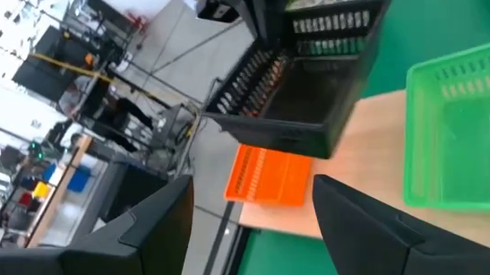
[request] Tell me the gap between the fingertips and the green basket @ <458, 123>. (Unit: mm) Digits only.
[reply] 296
[request] From the wrist camera view, how far is the orange basket @ <270, 172> from the fingertips in mm? Digits only.
[reply] 361
[request] From fingertips to the black basket @ <280, 104>, what's the distance in mm? Digits only.
[reply] 190
